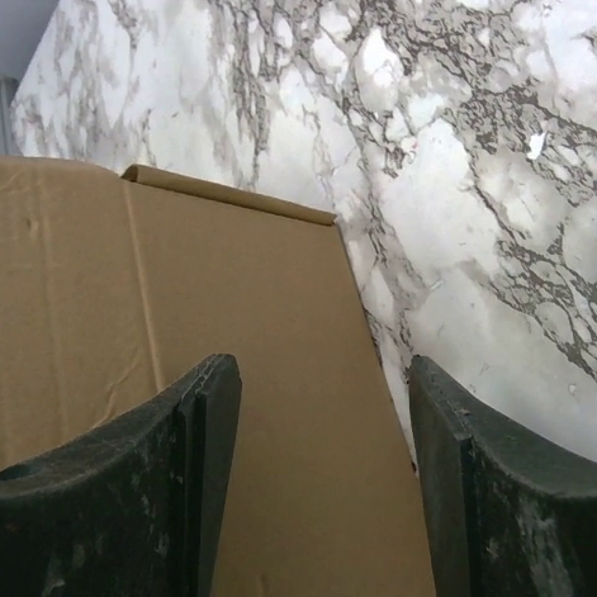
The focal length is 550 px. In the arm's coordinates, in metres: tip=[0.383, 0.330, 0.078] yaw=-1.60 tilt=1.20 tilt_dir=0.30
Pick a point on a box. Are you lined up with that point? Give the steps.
Box: pixel (102, 276)
Where the gripper would land, going straight down: (440, 375)
Offset right in the picture ~ -0.044 m
Offset up in the picture ~ 0.025 m
Picture right, in the arm's axes = (cos(yaw), sin(yaw)) = (cos(-1.60), sin(-1.60)) = (-0.029, -1.000)
Picture up, in the arm's axes = (-sin(yaw), cos(yaw)) = (1.000, -0.029)
Move = offset right * picture right + offset up * picture up = -0.044 * (-0.029, -1.000) + 0.025 * (1.000, -0.029) = (0.026, 0.043) m
Goal = tip + move = (0.383, 0.330) + (0.026, 0.043) = (0.409, 0.373) m
Length of the move = sqrt(0.026**2 + 0.043**2) = 0.050 m
Lined up (within 0.02 m)? 0.050 >= 0.02, so no
